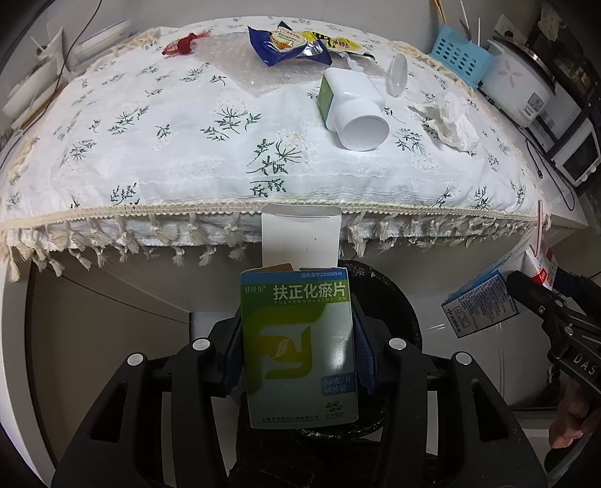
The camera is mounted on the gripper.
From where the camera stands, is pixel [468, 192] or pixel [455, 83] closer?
pixel [468, 192]
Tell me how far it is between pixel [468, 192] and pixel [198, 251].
257 millimetres
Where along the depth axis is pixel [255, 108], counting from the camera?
165 millimetres
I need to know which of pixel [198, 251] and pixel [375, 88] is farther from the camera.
pixel [198, 251]
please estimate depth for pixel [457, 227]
216 millimetres
